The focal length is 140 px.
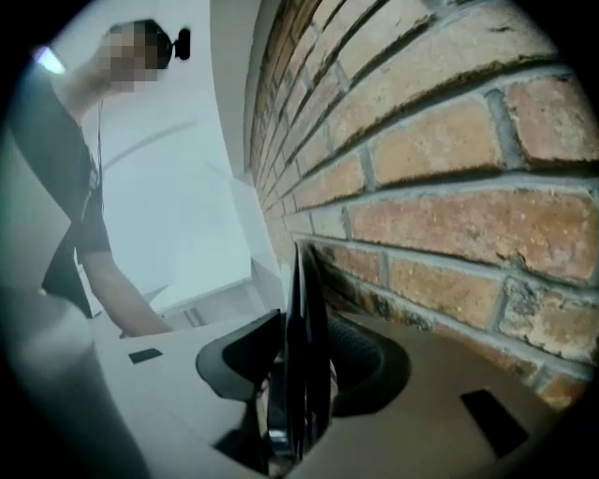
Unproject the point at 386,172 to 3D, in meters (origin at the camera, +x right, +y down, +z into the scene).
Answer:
(0.075, -0.062, 0.109)

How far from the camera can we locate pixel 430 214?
0.085 metres

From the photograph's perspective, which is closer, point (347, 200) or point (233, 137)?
point (347, 200)

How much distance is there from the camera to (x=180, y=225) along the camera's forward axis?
37.29 inches

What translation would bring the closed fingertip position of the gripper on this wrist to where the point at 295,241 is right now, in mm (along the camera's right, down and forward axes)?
(-20, -51, 349)

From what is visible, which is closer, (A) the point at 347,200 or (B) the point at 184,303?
(A) the point at 347,200

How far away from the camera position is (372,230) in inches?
5.85

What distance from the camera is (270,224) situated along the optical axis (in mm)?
852

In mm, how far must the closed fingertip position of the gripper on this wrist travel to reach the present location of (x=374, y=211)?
121

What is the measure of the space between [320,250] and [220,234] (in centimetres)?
104.0

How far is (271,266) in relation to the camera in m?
1.182

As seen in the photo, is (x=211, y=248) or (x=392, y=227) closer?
(x=392, y=227)

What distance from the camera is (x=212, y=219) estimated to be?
40.21 inches

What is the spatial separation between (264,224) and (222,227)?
34.9 cm

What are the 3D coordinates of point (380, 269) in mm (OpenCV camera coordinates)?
(90, 34, 152)

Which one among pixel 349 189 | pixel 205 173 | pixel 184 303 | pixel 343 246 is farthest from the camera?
pixel 205 173

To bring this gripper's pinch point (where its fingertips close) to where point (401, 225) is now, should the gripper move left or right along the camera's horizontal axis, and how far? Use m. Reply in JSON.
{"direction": "right", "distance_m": 0.096}

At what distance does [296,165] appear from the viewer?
275 millimetres

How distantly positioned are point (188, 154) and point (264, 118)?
1083 millimetres

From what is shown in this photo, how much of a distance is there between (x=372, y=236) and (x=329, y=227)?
0.292 ft

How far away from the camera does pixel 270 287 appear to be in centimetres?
121.3

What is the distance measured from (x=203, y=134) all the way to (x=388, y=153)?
152.6 cm

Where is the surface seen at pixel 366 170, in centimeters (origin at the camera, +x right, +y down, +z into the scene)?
(6.4, -7.2, 12.9)

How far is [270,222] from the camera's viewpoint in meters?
0.817

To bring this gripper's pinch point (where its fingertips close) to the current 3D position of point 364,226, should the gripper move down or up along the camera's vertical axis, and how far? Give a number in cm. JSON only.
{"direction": "up", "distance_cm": 7.0}

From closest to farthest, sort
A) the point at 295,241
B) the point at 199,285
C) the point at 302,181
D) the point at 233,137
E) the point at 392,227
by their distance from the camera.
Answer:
the point at 392,227
the point at 302,181
the point at 295,241
the point at 233,137
the point at 199,285

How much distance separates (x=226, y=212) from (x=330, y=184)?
42.80 inches
